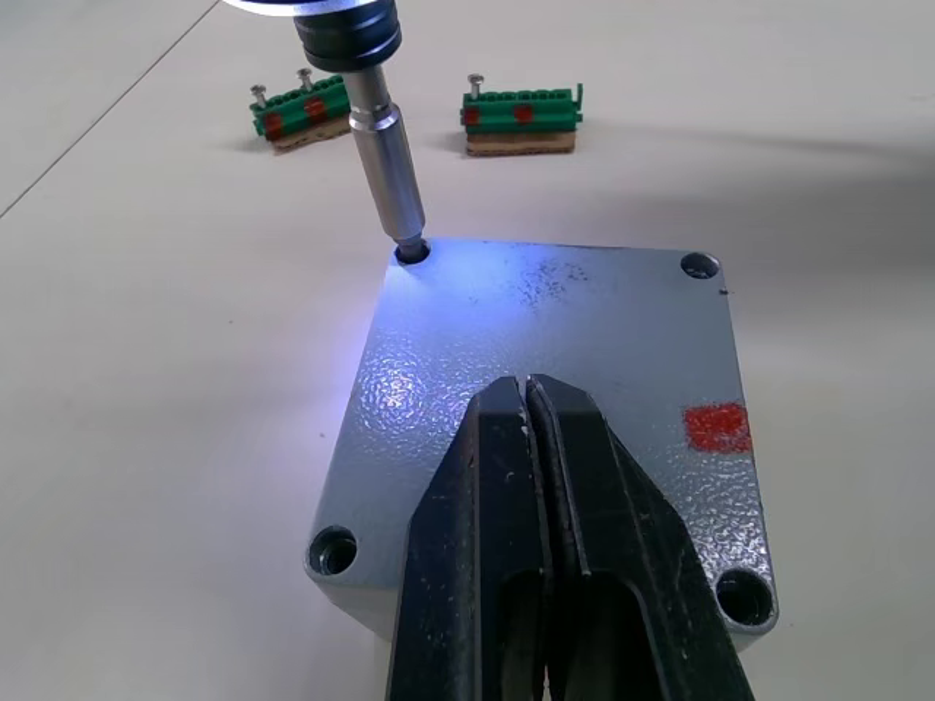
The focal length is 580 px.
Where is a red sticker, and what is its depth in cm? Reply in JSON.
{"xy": [719, 430], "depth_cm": 10.1}
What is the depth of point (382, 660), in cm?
13.3
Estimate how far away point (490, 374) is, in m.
0.112
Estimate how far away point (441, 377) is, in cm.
11.3
